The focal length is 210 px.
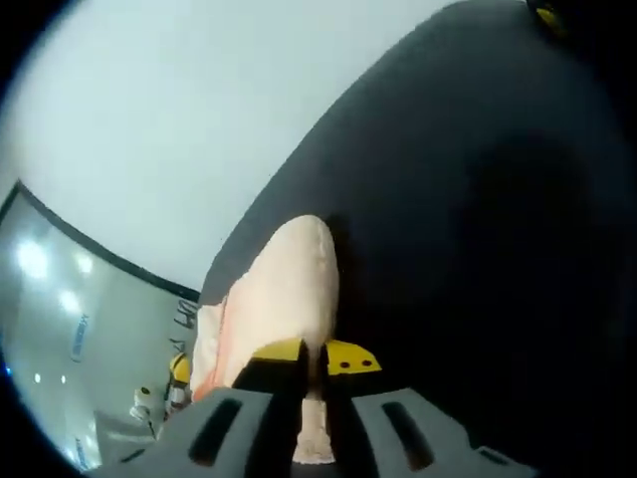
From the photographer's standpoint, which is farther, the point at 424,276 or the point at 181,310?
the point at 181,310

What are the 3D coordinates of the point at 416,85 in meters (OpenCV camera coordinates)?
(0.094, -0.147, 0.148)

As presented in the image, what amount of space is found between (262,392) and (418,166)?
0.142 meters

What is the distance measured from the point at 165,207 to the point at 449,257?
0.671 m

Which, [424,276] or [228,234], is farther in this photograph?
[228,234]

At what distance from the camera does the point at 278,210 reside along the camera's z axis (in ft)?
1.006

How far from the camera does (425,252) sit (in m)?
0.093

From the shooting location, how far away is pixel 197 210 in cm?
52.9

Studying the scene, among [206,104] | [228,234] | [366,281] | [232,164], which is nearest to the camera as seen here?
[366,281]

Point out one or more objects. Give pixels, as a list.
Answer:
- towel [288,290]
- glass panel [83,335]

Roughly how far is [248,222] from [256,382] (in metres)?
0.416

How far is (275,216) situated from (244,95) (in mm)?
249

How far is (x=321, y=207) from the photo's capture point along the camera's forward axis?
20.1 cm

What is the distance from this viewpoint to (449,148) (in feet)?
0.329

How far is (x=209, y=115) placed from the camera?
33.6 centimetres

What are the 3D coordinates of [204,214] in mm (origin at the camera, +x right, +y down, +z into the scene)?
(-325, -71, 541)

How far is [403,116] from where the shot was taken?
0.489ft

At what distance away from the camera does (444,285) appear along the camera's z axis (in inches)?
3.10
